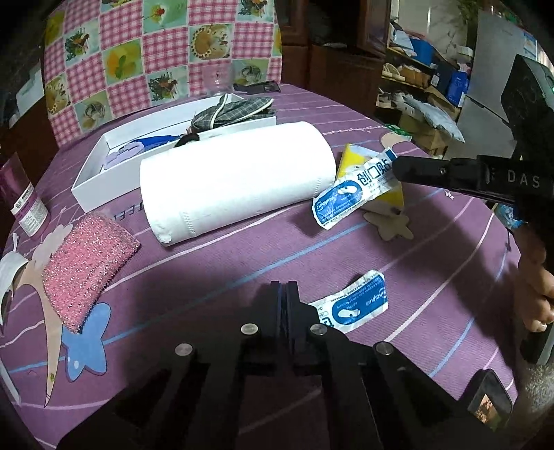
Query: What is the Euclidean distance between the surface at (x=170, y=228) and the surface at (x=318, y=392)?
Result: ~134mm
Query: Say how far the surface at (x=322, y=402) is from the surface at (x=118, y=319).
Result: ~145mm
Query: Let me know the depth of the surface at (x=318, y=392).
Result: ~92mm
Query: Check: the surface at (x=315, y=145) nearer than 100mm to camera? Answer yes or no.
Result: no
